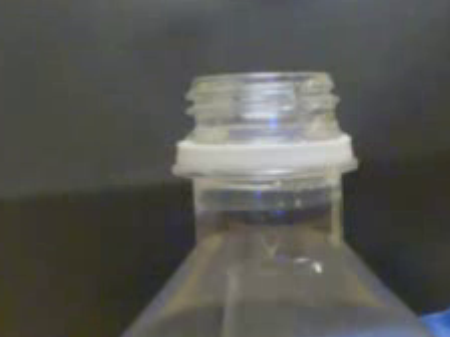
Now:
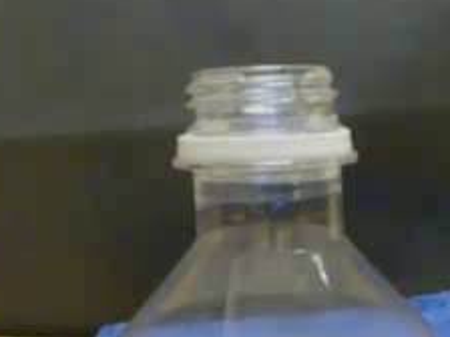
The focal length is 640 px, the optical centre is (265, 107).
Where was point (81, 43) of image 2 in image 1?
[67, 105]
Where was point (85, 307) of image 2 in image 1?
out of view
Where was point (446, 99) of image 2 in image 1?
[405, 147]
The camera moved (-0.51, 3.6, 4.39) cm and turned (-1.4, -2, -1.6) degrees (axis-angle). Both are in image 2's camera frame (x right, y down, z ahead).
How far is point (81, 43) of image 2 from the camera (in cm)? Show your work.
In image 1: (67, 105)
Lens distortion: too large to triangulate
Depth ≈ 45.8 cm
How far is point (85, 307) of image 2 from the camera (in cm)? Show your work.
In image 1: out of view, so can't triangulate
Depth ≈ 46.7 cm
